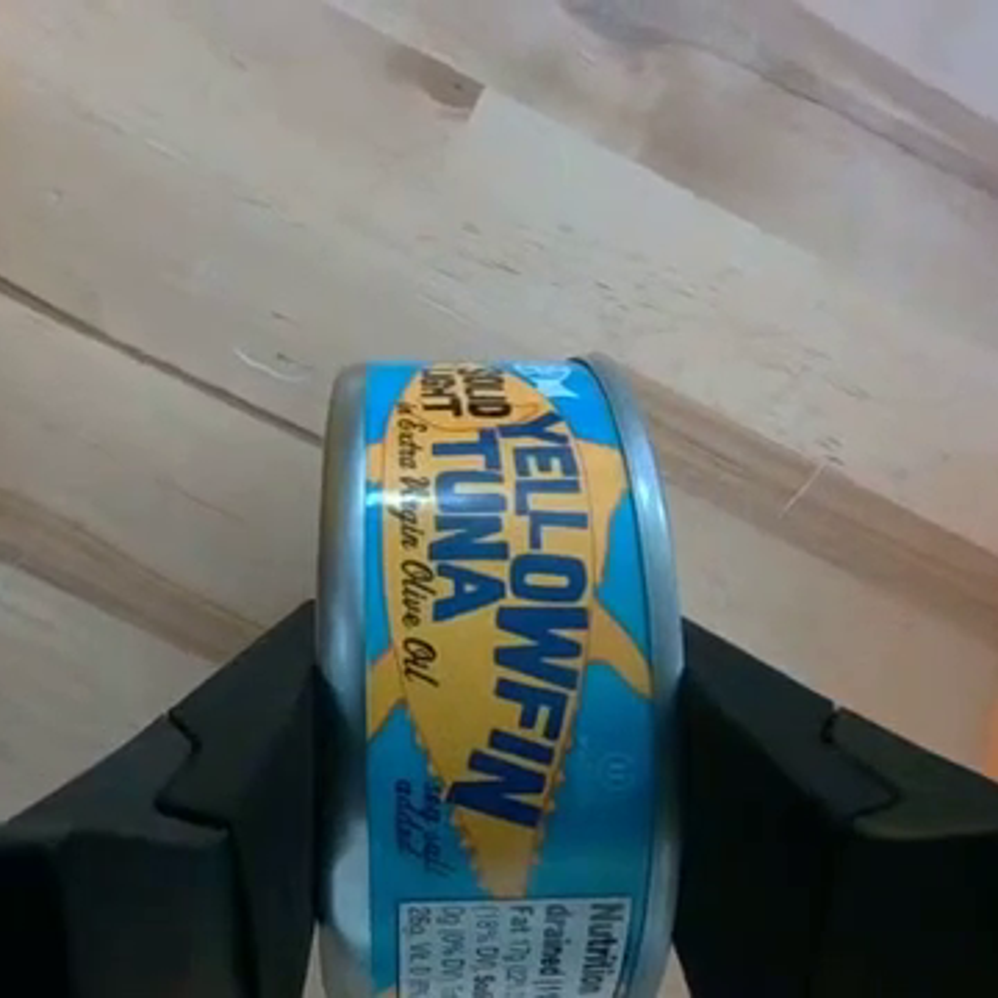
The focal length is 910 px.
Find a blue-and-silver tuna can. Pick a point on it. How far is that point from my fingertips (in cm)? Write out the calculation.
Where the fingertips would meet: pixel (493, 644), depth ~ 10.9 cm
Blue-and-silver tuna can: pixel (500, 614), depth ~ 8.2 cm
Forward = object depth - fingertip depth = 8.2 - 10.9 = -2.7 cm
Right of the fingertips ~ -0.2 cm
Down from the fingertips ~ -0.7 cm
Total distance = sqrt(forward**2 + right**2 + down**2) = sqrt((-2.7)**2 + (-0.2)**2 + (-0.7)**2) = 2.8 cm
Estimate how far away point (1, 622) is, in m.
0.156
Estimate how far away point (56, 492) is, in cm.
16.2
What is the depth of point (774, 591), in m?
0.180
